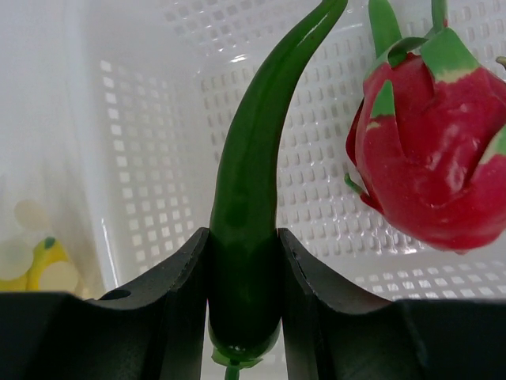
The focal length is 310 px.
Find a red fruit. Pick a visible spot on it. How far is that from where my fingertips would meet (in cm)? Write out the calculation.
Where the fingertips would meet: pixel (245, 234), depth: about 14.9 cm
Red fruit: pixel (427, 158), depth: about 15.5 cm
Ahead = object depth - fingertip depth = 15.5 - 14.9 = 0.6 cm
Right of the fingertips: about 9.1 cm
Down from the fingertips: about -3.7 cm
Distance = sqrt(ahead^2 + right^2 + down^2) = sqrt(0.6^2 + 9.1^2 + (-3.7)^2) = 9.8 cm
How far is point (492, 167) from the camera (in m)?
0.144
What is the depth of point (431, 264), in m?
0.239
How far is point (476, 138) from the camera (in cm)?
14.6
